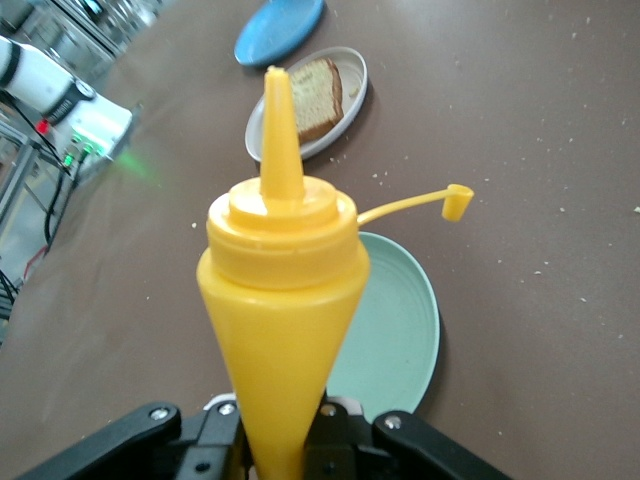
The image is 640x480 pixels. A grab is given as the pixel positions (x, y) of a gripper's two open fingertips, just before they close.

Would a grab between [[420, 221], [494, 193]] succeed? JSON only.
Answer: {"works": true}

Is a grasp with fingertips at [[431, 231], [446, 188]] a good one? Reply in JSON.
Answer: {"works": true}

